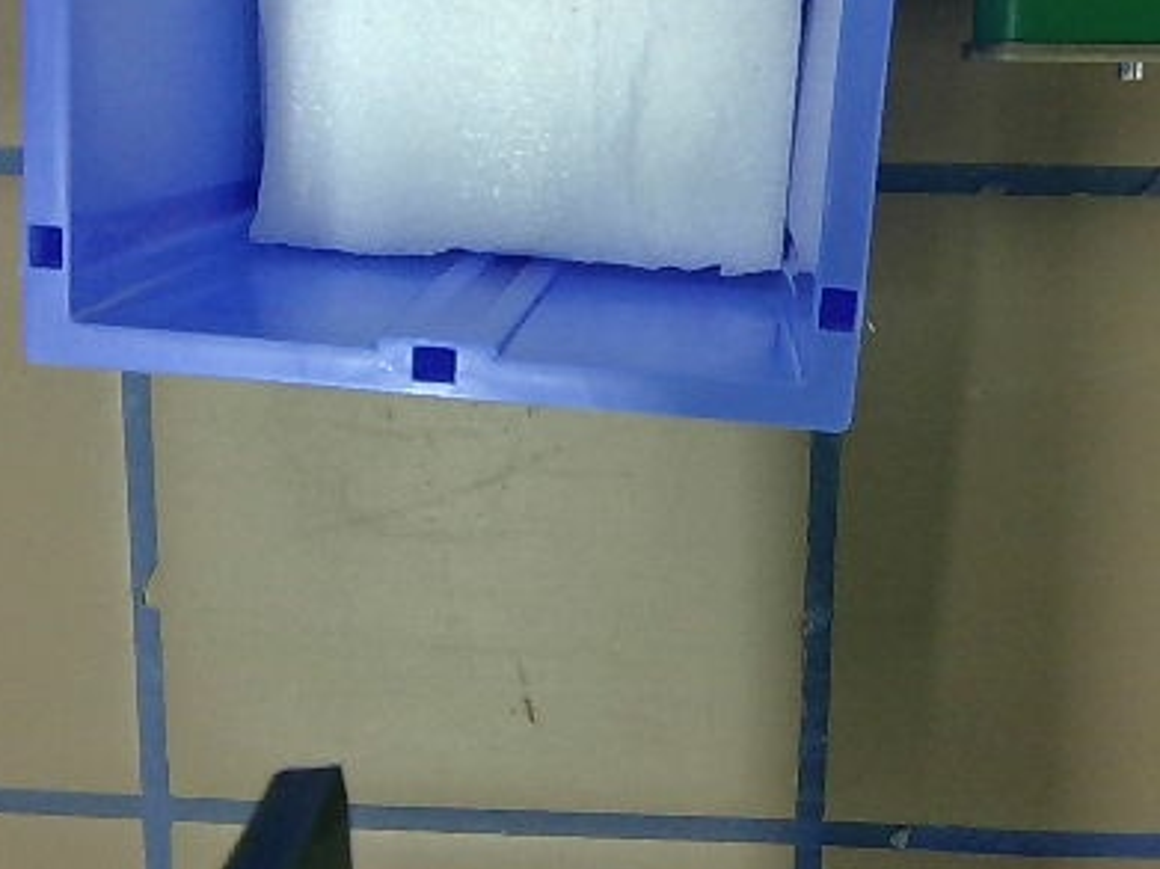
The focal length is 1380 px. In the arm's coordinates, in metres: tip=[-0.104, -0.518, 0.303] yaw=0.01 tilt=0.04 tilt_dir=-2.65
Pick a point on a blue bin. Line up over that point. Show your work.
Blue bin: at (146, 277)
Spot straight below the gripper: (726, 352)
Error right in the image ≈ -0.154 m
Error up in the image ≈ 0.041 m
Image right, in the arm's axes = (cos(yaw), sin(yaw)) = (cos(0.01), sin(0.01)) = (1.000, 0.010)
Image up, in the arm's axes = (-sin(yaw), cos(yaw)) = (-0.010, 1.000)
Move = error right × image right + error up × image up = -0.154 × (1.000, 0.010) + 0.041 × (-0.010, 1.000) = (-0.154, 0.039) m
New position = tip + move = (-0.104, -0.518) + (-0.154, 0.039) = (-0.258, -0.479) m
Distance to move = √((-0.154)² + 0.039²) = 0.159 m
Lined up before the move (within 0.02 m)? 0.159 ≥ 0.02, so no
